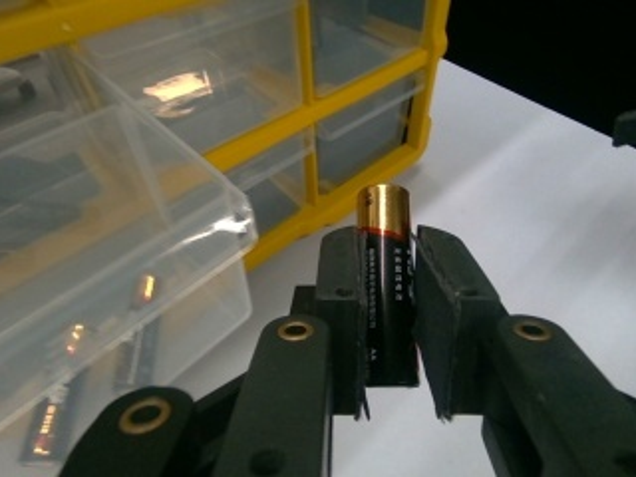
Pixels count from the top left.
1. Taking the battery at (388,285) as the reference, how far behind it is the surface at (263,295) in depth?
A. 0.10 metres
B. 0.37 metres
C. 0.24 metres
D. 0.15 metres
C.
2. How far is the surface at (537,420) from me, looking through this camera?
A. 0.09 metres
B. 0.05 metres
B.
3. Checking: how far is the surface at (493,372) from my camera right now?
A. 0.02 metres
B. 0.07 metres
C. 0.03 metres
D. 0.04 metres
B.
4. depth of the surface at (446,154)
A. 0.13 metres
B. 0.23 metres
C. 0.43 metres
C.
